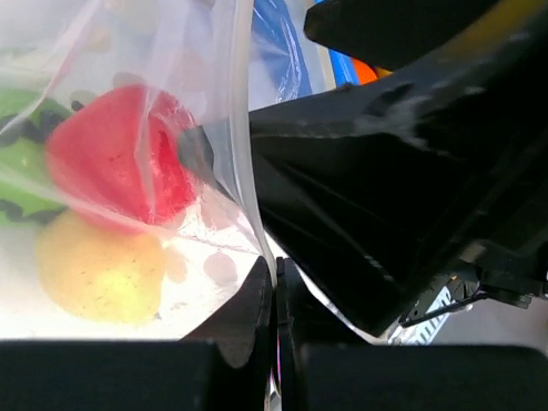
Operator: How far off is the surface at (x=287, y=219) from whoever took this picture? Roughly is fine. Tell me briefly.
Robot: I'd estimate 13 cm.
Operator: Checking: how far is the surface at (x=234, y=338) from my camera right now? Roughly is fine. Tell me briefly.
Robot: That's 8 cm.
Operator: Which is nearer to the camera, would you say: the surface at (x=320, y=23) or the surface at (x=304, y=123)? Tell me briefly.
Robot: The surface at (x=304, y=123), I think.
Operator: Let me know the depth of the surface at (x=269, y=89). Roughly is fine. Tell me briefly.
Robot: About 33 cm.
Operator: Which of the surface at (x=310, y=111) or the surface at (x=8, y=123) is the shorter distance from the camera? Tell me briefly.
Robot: Pretty sure it's the surface at (x=310, y=111).
